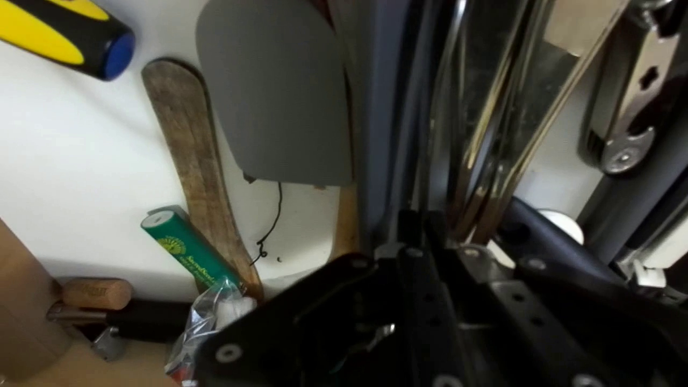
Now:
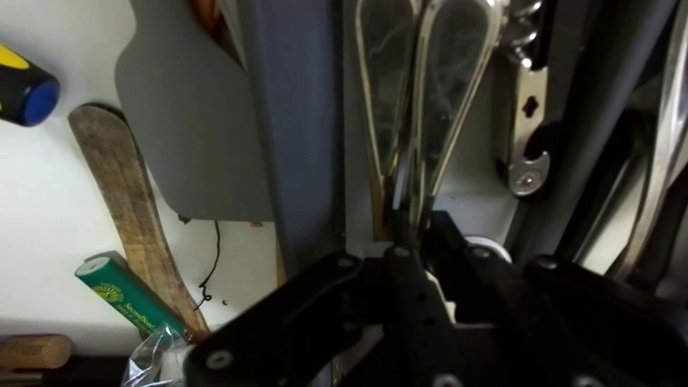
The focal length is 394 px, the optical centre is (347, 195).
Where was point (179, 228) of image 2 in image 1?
[242, 187]
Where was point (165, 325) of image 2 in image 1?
[225, 279]
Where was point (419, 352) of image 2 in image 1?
on the gripper
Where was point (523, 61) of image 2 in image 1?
[652, 27]
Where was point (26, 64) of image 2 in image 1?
[105, 16]
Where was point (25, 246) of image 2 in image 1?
[92, 197]
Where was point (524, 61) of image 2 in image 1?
[653, 27]
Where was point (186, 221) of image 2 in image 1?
[251, 181]
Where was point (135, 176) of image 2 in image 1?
[204, 133]
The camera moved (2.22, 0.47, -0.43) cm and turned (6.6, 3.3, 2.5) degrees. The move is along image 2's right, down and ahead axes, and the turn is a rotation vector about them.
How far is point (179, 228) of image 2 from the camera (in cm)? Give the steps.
In image 1: (242, 187)
Lens distortion: small
With the camera's turn undone = (242, 187) rotated by (-6.6, -3.3, -2.5) degrees = (217, 238)
Disparity in x = 217 − 179 = 38 px
Pixels from centre = 217 − 347 = -130 px
Depth = (focal length × move right − pixels from centre × move ahead) ÷ disparity = (394 × 2.22 − (-130) × (-0.43)) ÷ 38 = (874.68 − 55.9) ÷ 38 = 818.78 ÷ 38 = 21.5 cm
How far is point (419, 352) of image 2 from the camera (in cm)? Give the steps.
In image 1: it moves with the camera, so can't triangulate
Depth ≈ 7.6 cm
